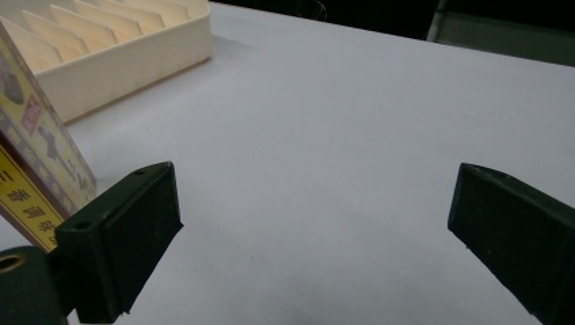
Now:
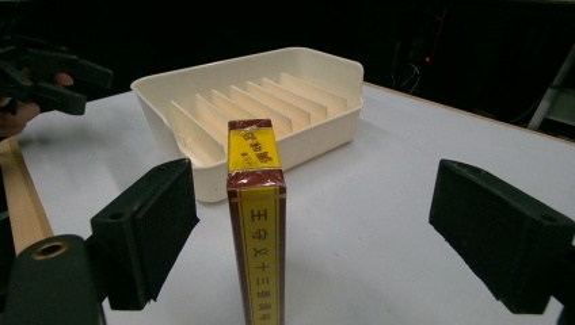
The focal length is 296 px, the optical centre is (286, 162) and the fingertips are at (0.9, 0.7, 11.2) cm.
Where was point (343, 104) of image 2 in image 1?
[184, 13]
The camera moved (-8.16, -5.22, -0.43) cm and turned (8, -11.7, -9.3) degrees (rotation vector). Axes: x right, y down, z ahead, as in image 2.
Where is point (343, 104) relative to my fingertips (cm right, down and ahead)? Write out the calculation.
Match in image 1: (184, 13)
Lens distortion: small
Without the rotation = (184, 13) rotated by (-8, 11.7, 9.3) degrees = (271, 58)
Shift in x = 271 - 343 = -72 px
Pixels from centre = 271 - 286 = -15 px
Depth = (focal length * move right - pixels from centre * move ahead) / shift = (296 * (-8.16) - (-15) * (-0.43)) / (-72) = (-2415.36 - 6.45) / (-72) = -2421.81 / (-72) = 33.6 cm
Right of the camera = (x - centre x) * depth / focal length = (343 - 286) * 33.6 / 296 = 6.5 cm
Down from the camera = (y - centre y) * depth / focal length = (104 - 162) * 33.6 / 296 = -6.6 cm
Offset = (right, down, depth) - fingertips = (6.5, -6.6, 33.6) - (0.9, 0.7, 11.2) = (5.6, -7.3, 22.4) cm
Between the fingers? no
